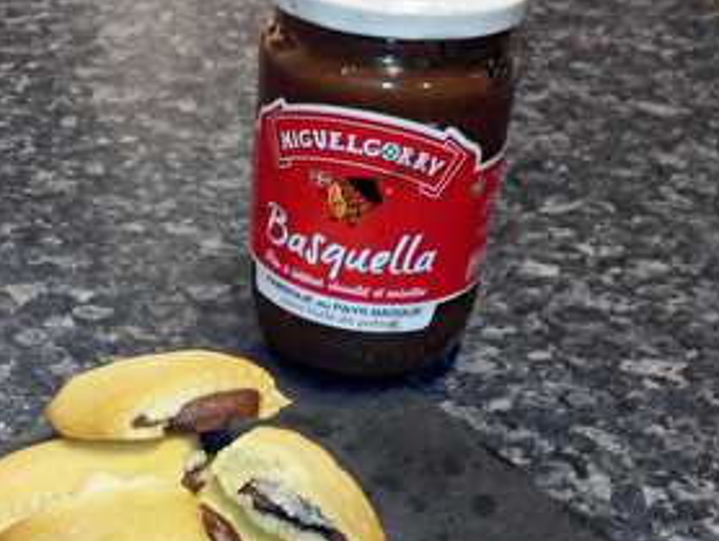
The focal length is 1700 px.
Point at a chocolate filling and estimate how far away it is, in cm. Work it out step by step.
Location: (208, 412)
Opposite edges: (133, 425), (259, 399)
Span in the image = √((259 - 133)² + (425 - 399)²) = 129 px
Real span ≈ 4.2 cm
Depth = focal length × real span / span in the image = 1700 × 4.2 / 129 = 55.3 cm
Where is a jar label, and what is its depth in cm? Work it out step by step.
Location: (365, 216)
Opposite edges: (254, 185), (482, 247)
Span in the image = √((482 - 254)² + (247 - 185)²) = 236 px
Real span ≈ 8.2 cm
Depth = focal length × real span / span in the image = 1700 × 8.2 / 236 = 59.1 cm
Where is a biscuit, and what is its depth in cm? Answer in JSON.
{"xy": [42, 490], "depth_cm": 53.6}
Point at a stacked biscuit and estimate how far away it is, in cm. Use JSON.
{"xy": [156, 534], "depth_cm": 50.3}
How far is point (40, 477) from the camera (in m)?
0.540
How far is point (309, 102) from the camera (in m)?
0.575
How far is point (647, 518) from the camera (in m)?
0.604
